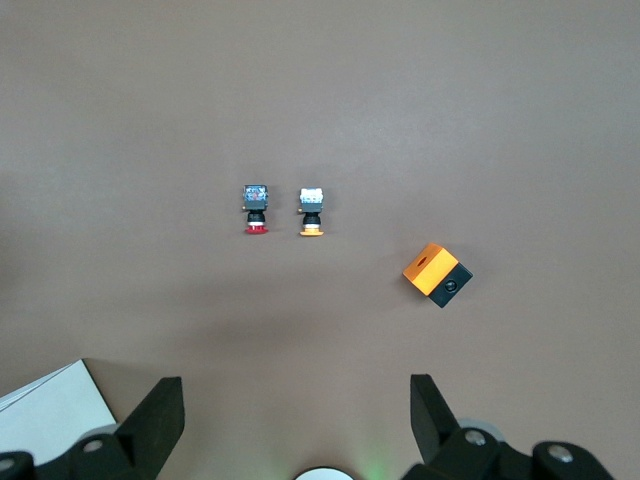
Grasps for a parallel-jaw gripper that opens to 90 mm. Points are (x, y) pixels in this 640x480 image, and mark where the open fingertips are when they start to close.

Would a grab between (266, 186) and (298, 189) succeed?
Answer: No

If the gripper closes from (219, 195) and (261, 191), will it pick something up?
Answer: No

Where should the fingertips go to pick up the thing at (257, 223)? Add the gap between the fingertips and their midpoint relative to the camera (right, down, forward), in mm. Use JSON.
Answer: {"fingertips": [[241, 208], [273, 208]], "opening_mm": 54, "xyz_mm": [-108, -55, 646]}

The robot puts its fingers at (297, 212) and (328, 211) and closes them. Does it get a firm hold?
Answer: Yes

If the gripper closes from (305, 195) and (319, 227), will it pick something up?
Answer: No

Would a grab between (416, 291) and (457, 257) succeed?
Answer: Yes

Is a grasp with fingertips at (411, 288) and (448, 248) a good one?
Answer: Yes

